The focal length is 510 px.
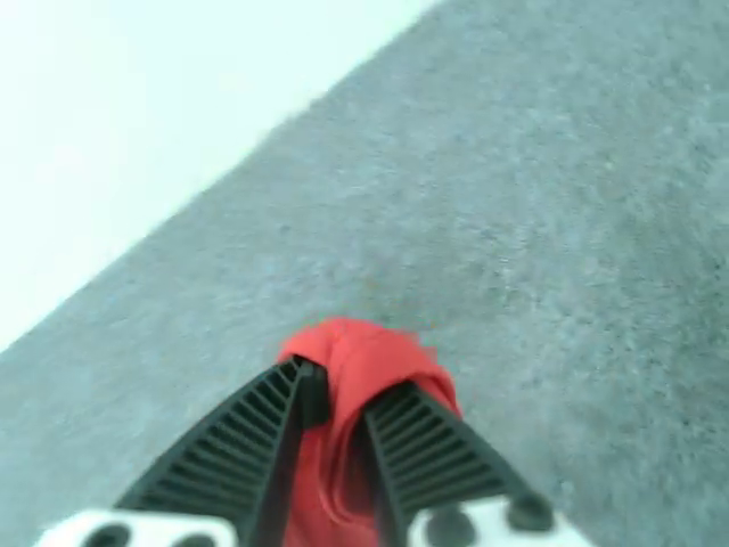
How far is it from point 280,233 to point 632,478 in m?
0.299

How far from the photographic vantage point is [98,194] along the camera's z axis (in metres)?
0.411

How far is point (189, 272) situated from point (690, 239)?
0.376 m

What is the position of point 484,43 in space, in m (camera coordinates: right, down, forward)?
(0.120, -0.227, 0.507)

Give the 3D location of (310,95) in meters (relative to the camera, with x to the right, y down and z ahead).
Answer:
(-0.051, -0.176, 0.505)

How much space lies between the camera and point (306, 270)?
1.322 ft

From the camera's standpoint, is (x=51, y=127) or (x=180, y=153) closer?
(x=51, y=127)

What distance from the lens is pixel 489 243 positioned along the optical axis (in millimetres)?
386

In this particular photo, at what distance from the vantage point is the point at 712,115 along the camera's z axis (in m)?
0.410

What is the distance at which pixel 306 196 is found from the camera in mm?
443

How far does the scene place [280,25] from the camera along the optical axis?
443 millimetres

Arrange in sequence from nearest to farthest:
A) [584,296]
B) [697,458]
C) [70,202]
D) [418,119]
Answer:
[697,458], [584,296], [70,202], [418,119]

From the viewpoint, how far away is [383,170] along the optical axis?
443 millimetres

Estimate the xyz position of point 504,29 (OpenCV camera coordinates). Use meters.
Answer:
(0.140, -0.244, 0.513)

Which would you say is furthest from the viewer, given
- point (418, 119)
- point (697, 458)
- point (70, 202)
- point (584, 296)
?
point (418, 119)

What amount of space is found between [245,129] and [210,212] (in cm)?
8.6

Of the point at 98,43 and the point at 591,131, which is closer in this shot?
the point at 98,43

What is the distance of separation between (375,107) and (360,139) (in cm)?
4.2

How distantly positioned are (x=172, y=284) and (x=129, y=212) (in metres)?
0.076

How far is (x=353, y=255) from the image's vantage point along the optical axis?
0.402 metres

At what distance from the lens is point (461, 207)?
40.8cm

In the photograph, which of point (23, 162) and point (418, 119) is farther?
point (418, 119)

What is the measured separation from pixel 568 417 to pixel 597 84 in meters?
0.298
